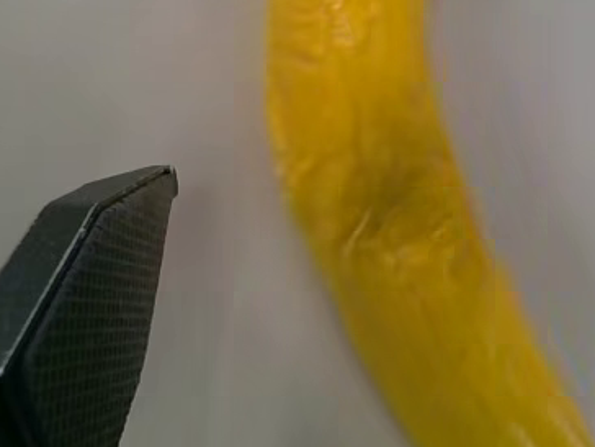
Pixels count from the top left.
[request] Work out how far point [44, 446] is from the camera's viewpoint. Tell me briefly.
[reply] That's 64mm.
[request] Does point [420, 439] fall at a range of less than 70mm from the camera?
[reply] No
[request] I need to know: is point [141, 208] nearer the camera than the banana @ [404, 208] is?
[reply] Yes
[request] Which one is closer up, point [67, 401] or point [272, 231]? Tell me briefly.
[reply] Point [67, 401] is in front.
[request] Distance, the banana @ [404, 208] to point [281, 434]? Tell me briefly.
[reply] Approximately 47mm.
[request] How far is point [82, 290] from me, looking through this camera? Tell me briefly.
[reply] Its depth is about 70mm.
